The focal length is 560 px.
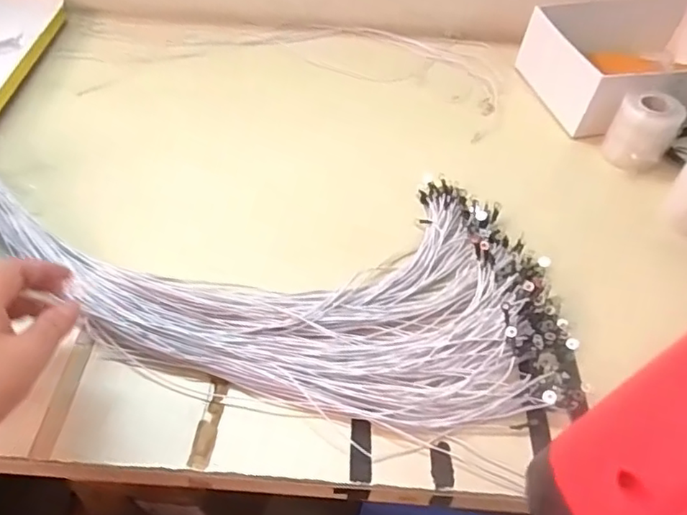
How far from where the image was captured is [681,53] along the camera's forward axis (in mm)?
724

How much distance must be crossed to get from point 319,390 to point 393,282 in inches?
4.54

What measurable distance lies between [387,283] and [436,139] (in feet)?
0.788

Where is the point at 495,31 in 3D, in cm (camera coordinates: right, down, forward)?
(20.1, -30.1, 74.8)

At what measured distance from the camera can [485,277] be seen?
463 millimetres

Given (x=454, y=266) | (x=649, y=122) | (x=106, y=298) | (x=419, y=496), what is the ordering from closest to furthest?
(x=419, y=496)
(x=106, y=298)
(x=454, y=266)
(x=649, y=122)

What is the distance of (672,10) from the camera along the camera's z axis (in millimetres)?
706

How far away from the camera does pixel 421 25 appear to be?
2.484 feet

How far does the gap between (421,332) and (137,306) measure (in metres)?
0.219

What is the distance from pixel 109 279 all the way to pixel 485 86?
0.472m

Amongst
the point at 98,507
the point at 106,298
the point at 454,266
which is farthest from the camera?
the point at 98,507

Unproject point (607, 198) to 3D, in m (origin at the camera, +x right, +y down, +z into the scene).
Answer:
(0.274, -0.062, 0.589)

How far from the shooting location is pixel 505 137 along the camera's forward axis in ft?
2.027

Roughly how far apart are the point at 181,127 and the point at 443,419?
41.5cm

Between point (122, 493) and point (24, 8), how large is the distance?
62.1 centimetres

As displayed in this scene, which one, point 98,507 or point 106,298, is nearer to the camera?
point 106,298

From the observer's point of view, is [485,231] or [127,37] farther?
[127,37]

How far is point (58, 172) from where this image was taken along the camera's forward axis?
1.731 ft

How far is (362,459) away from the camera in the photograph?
1.243ft

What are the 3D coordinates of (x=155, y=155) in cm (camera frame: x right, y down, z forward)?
(-19.9, -10.8, 58.4)

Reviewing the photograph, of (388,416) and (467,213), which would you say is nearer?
(388,416)

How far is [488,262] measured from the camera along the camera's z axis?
466mm

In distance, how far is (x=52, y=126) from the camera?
0.559m
